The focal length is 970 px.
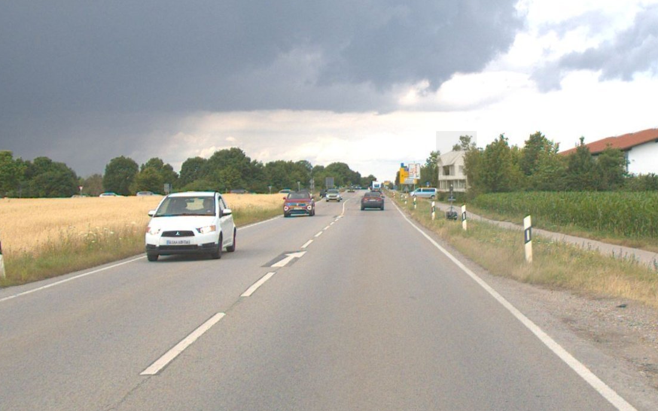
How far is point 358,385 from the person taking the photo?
7.64 metres

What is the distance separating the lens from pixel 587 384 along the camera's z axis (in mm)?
7536

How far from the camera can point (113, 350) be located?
9610 millimetres

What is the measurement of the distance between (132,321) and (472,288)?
574 cm

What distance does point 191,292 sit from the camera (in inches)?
587

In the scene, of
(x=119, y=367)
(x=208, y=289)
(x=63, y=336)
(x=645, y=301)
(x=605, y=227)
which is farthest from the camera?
(x=605, y=227)

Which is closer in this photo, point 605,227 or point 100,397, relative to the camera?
point 100,397

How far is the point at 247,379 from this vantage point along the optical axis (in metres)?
7.82

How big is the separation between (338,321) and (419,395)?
4.08m

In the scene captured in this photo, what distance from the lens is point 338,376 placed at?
26.0ft

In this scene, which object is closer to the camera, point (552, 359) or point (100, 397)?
point (100, 397)

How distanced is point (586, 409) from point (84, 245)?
20.3m

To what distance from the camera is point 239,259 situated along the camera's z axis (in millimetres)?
22101

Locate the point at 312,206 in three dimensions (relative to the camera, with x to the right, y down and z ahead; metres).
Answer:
(-1.02, 0.07, 60.73)

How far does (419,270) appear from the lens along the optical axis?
1857cm

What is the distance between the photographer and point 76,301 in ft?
47.2

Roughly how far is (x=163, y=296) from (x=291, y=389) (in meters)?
7.22

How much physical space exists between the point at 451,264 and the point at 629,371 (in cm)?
1145

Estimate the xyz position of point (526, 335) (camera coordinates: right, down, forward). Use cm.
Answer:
(208, 131, 1012)

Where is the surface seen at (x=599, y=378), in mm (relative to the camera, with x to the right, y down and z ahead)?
(2231, 1366, 7880)

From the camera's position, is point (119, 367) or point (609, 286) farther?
point (609, 286)

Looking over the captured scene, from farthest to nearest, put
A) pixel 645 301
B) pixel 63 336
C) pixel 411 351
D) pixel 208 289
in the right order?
pixel 208 289
pixel 645 301
pixel 63 336
pixel 411 351

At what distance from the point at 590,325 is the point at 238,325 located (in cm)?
403
